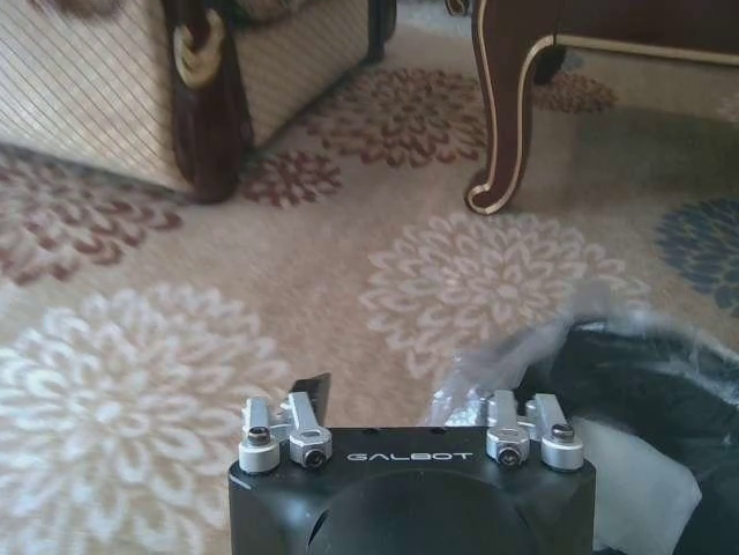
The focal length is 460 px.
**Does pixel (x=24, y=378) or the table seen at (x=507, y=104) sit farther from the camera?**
the table seen at (x=507, y=104)

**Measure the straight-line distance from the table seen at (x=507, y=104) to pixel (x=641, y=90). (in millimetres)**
~842 millimetres

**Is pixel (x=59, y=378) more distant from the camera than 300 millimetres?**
yes

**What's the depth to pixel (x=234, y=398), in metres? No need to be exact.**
~0.58 metres

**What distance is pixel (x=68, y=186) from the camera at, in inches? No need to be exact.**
~36 inches

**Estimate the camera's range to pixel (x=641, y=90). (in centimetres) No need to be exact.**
~128 centimetres

